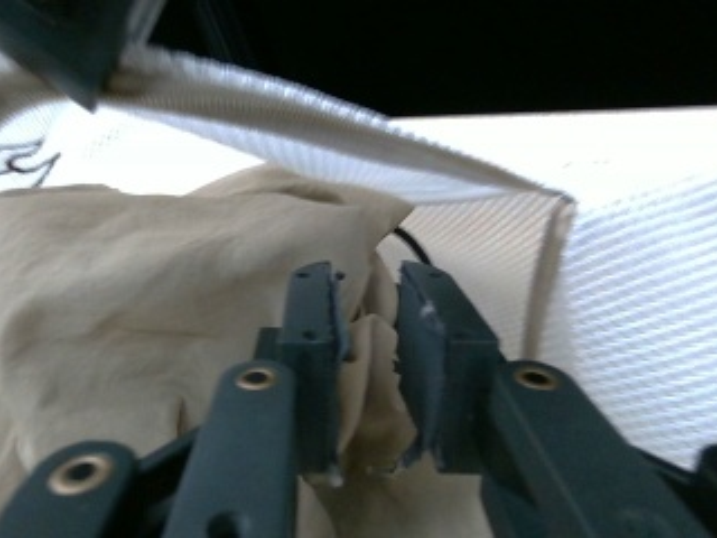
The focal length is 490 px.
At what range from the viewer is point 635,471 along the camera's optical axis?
0.176ft

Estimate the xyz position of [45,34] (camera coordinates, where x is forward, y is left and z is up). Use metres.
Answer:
(0.064, 0.043, 0.032)

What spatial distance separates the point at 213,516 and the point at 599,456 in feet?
0.138

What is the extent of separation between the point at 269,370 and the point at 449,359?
28mm

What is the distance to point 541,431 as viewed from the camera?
5.9 cm

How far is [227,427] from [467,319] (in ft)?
0.143

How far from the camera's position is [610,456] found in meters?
0.056

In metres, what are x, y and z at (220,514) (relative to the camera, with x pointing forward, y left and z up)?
(0.047, 0.014, -0.024)

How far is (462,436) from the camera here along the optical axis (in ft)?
0.262

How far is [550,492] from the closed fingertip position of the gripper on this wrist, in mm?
66

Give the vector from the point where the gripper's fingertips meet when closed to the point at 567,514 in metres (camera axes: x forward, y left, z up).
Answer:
(-0.064, -0.019, -0.017)

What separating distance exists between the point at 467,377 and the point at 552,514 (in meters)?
0.027

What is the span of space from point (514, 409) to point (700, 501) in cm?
2.2

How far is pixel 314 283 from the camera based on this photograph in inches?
3.67

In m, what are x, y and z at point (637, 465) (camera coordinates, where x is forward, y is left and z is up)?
(0.055, -0.030, -0.021)

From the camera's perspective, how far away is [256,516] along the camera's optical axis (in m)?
0.048

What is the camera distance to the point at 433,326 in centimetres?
8.3

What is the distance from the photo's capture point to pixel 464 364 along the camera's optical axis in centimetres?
7.7

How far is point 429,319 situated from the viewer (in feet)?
0.282
